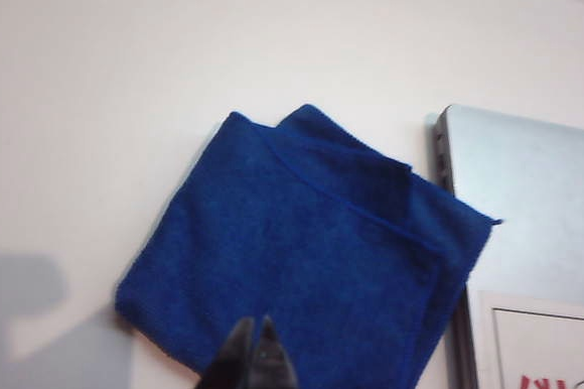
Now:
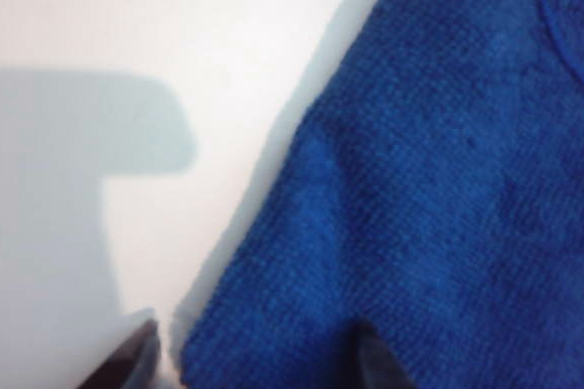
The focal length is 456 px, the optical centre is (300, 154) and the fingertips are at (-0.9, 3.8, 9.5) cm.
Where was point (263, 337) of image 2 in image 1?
[150, 283]
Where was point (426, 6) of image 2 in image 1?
[220, 150]
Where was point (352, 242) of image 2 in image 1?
[193, 243]
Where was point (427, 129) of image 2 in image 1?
[224, 194]
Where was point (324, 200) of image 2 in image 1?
[179, 226]
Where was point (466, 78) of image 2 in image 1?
[238, 174]
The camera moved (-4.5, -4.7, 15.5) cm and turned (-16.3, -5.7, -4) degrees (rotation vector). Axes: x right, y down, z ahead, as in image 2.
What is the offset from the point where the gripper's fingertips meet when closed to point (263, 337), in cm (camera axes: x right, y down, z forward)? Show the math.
In image 1: (150, 283)
Lens distortion: small
With the camera's turn undone = (150, 283) rotated by (16.3, 5.7, 4) degrees = (200, 140)
Shift in y = 140 − 337 = -197 px
Pixels from centre = 140 − 154 = -14 px
Depth = (focal length × move down − pixels from centre × move ahead) / shift = (456 × (-4.7) − (-14) × 15.5) / (-197) = (-2143.2 − (-217)) / (-197) = -1926.2 / (-197) = 9.8 cm
Right of the camera = (x − centre x) × depth / focal length = (263 − 300) × 9.8 / 456 = -0.8 cm
Down from the camera = (y − centre y) × depth / focal length = (337 − 154) × 9.8 / 456 = 3.9 cm
Offset = (right, down, depth) − fingertips = (-0.8, 3.9, 9.8) − (-0.9, 3.8, 9.5) = (0.1, 0.1, 0.3) cm
Between the fingers? yes
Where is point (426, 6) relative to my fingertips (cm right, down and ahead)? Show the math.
In image 1: (220, 150)
Lens distortion: small
With the camera's turn undone = (220, 150) rotated by (16.3, 5.7, 4) degrees = (269, 13)
Shift in x = 269 − 426 = -157 px
Pixels from centre = 269 − 300 = -31 px
Depth = (focal length × move right − pixels from centre × move ahead) / shift = (456 × (-4.5) − (-31) × 15.5) / (-157) = (-2052 − (-480.5)) / (-157) = -1571.5 / (-157) = 10.0 cm
Right of the camera = (x − centre x) × depth / focal length = (426 − 300) × 10.0 / 456 = 2.8 cm
Down from the camera = (y − centre y) × depth / focal length = (6 − 154) × 10.0 / 456 = -3.2 cm
Offset = (right, down, depth) − fingertips = (2.8, -3.2, 10.0) − (-0.9, 3.8, 9.5) = (3.7, -7.0, 0.5) cm
Between the fingers? no
